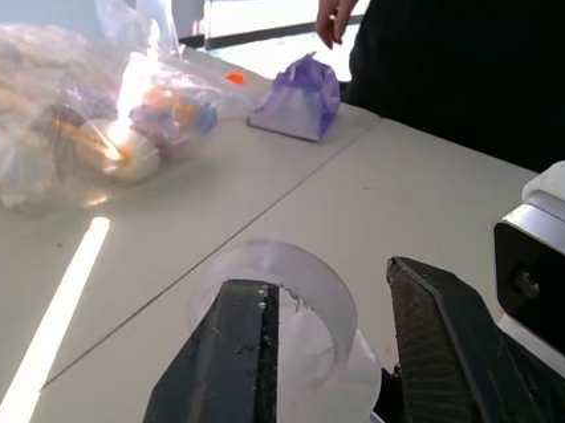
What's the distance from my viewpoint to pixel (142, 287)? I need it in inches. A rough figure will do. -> ~16 in
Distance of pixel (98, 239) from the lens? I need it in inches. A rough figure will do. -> ~18 in
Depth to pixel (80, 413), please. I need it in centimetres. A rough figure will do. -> ~31 cm
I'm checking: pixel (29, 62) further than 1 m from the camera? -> no
